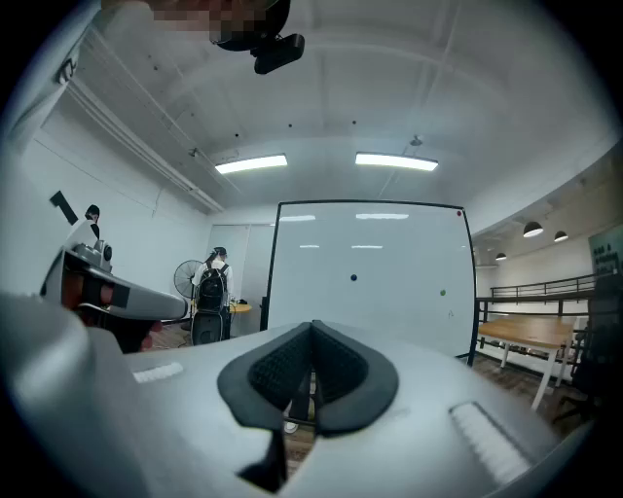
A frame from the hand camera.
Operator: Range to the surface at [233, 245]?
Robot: 2.97 meters
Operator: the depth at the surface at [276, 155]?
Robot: 1.83 meters
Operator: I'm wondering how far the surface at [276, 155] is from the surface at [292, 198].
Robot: 1.38 meters
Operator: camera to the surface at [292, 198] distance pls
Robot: 3.20 meters
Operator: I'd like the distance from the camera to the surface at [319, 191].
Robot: 3.37 meters
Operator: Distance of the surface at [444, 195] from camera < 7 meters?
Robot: yep
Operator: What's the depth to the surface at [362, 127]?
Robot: 2.07 meters
